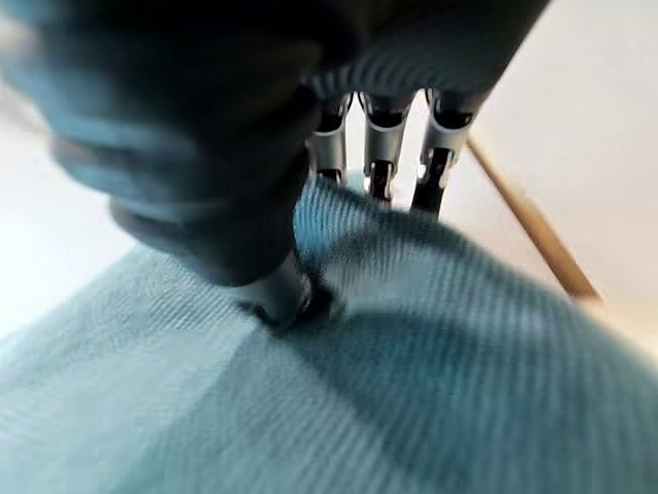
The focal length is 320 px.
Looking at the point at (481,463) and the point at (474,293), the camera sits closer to the point at (481,463).
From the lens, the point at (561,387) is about 0.084 metres away.
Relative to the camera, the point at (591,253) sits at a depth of 0.552 metres.
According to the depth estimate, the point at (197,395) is 0.136 metres from the camera.
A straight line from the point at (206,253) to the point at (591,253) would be 0.689 metres long.
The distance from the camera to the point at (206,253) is 0.076 metres.
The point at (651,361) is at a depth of 0.082 metres.
